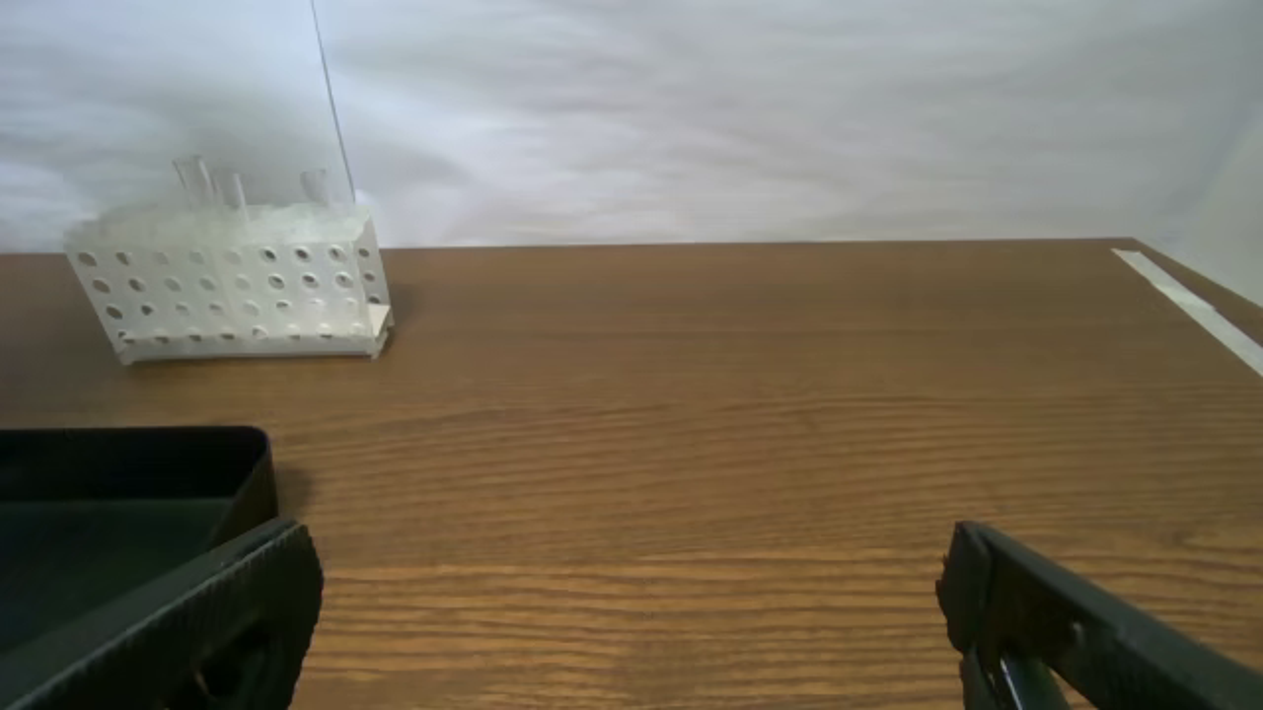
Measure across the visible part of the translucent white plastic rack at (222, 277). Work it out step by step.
Real size ≈ 18.9 cm
Edge pixels: (72, 263), (378, 254)
Size in pixels = √((378 - 72)² + (263 - 254)²) = 306 px
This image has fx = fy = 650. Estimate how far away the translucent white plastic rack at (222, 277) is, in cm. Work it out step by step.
Distance = focal length × real size / size in pixels = 650 × 18.9 / 306 = 40.1 cm
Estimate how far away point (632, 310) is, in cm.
51.6
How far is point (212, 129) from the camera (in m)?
0.547
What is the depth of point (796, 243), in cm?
63.8
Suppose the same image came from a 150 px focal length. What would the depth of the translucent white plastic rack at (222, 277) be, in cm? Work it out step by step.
Distance = focal length × real size / size in pixels = 150 × 18.9 / 306 = 9.3 cm
